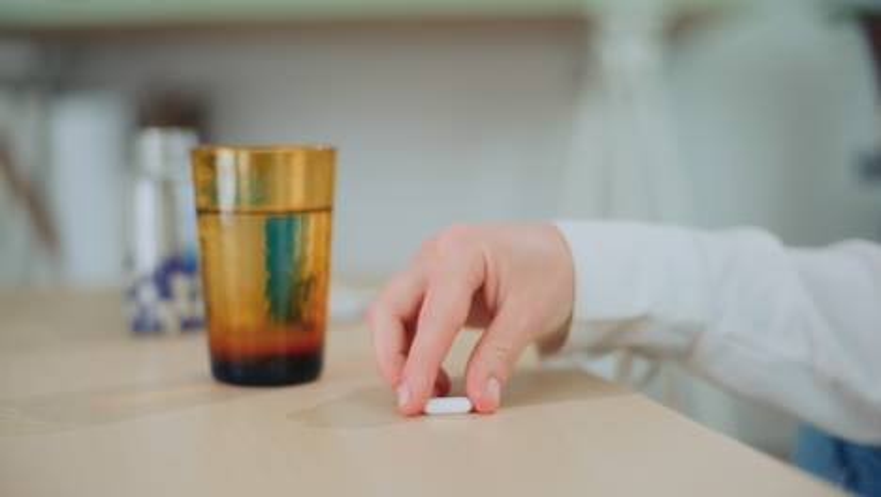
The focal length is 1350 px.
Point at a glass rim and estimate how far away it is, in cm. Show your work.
Pixel: (264, 149)
Edges: (192, 149), (336, 147)
Span in the image = √((336 − 192)² + (149 − 147)²) = 144 px
Real span ≈ 7.7 cm
Depth = focal length × real span ÷ span in the image = 1350 × 7.7 ÷ 144 = 72.2 cm
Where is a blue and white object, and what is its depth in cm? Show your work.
Pixel: (164, 238)
Edges: (162, 128), (164, 332)
Span in the image = √((164 − 162)² + (332 − 128)²) = 204 px
Real span ≈ 14.1 cm
Depth = focal length × real span ÷ span in the image = 1350 × 14.1 ÷ 204 = 93.3 cm
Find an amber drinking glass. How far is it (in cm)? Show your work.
Pixel: (264, 258)
Edges: (262, 147), (268, 384)
Span in the image = √((268 − 262)² + (384 − 147)²) = 237 px
Real span ≈ 13.0 cm
Depth = focal length × real span ÷ span in the image = 1350 × 13.0 ÷ 237 = 74.1 cm
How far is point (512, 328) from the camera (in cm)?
72.2
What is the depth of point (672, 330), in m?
0.805
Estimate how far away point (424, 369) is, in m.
0.687
